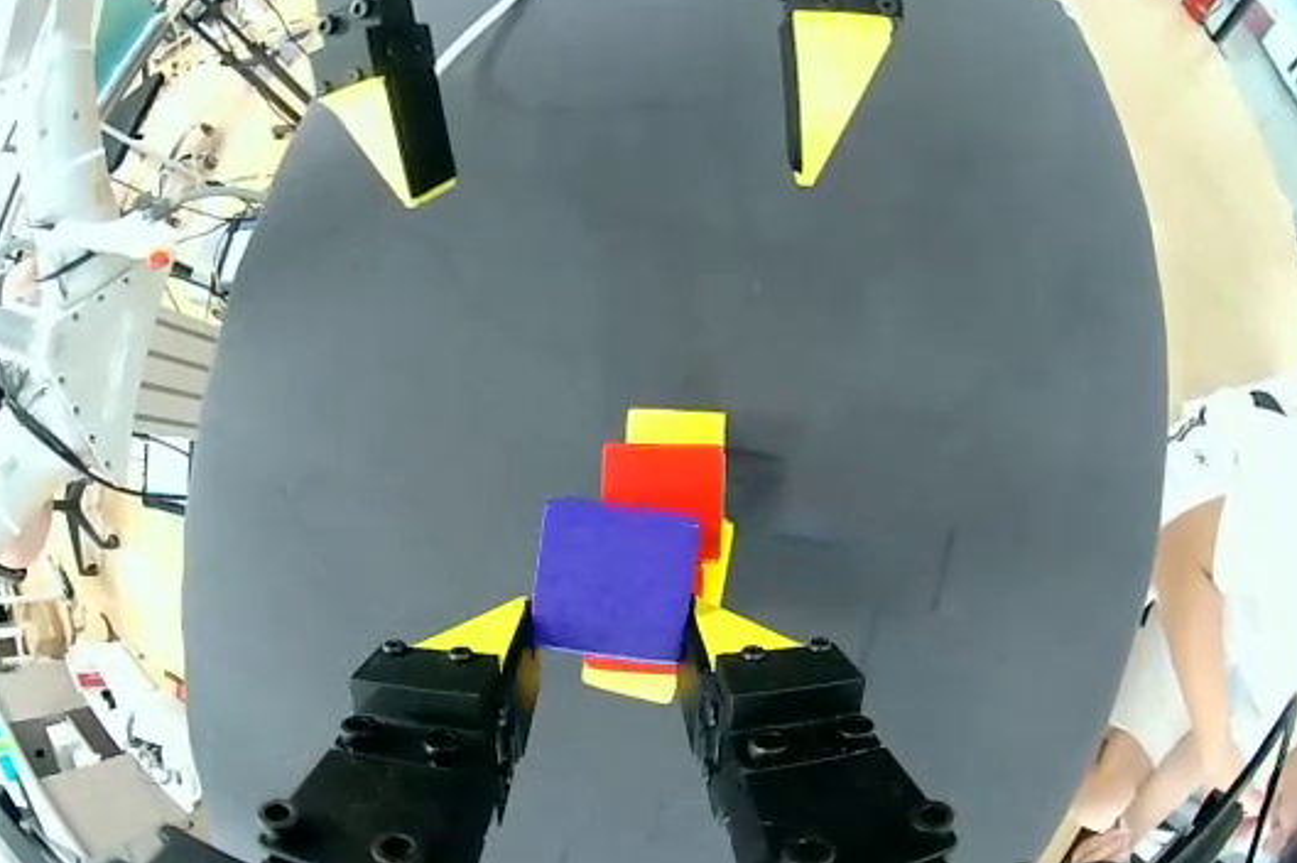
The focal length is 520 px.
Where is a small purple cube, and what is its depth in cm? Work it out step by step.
Position in the image: (619, 567)
Endpoints: (538, 569), (693, 592)
Size in the image = sqrt((693 - 538)^2 + (592 - 569)^2) = 157 px
Real size ≈ 2.9 cm
Distance = focal length * real size / size in the image = 520 * 2.9 / 157 = 9.6 cm
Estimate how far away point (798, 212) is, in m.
0.252
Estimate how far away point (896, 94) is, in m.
0.252
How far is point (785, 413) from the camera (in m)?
0.241
